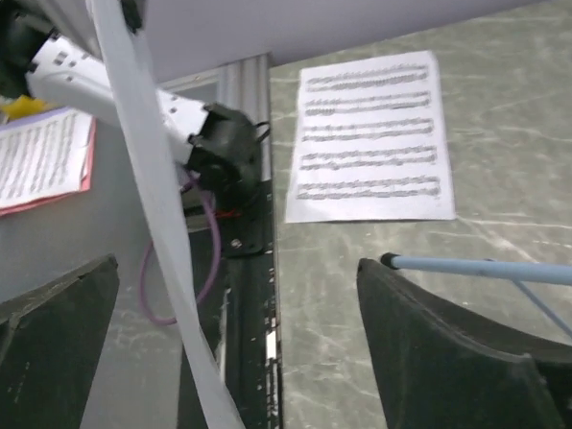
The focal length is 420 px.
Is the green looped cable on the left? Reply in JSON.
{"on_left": true, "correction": "The looped cable is purple, not green."}
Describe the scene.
A white sheet printed with rows of music notation lies on a mottled greenish-grey surface, near a blue-grey tube with a dark end cap. On the left are a white and black robot arm, a looped cable and more printed paper on a grey surface. Dark gripper fingers show at the bottom, and a pale strip crosses the left side of the view.
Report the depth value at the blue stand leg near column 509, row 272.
32.9 cm.
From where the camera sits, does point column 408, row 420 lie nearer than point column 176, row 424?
Yep.
